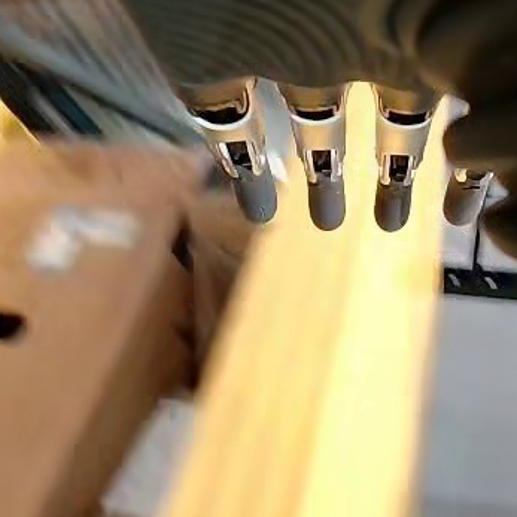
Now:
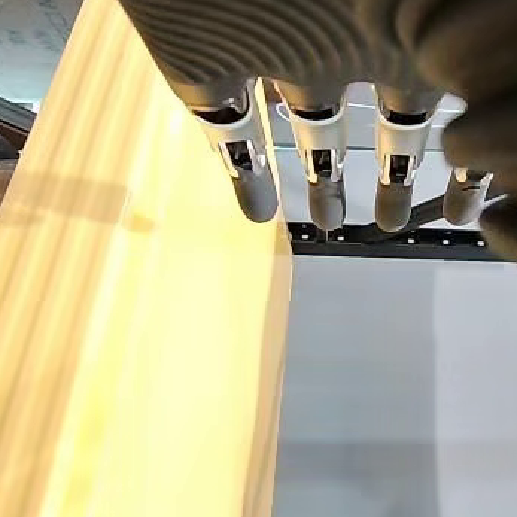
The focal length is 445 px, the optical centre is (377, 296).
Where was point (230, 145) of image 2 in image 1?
on the gripper
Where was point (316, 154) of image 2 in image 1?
on the gripper
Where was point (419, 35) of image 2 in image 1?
on the gripper
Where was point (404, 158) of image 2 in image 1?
on the gripper
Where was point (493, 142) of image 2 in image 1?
on the gripper
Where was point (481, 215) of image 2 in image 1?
on the gripper
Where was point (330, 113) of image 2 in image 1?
on the gripper
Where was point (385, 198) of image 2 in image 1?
on the gripper
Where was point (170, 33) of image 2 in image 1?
on the gripper
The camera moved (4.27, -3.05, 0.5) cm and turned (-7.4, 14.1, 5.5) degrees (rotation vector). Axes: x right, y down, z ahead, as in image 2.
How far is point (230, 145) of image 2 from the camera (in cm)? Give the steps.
Same point in image 1: it moves with the camera, so can't triangulate
Estimated depth ≈ 12.3 cm
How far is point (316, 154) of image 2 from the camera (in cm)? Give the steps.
Same point in image 1: it moves with the camera, so can't triangulate
Estimated depth ≈ 13.6 cm
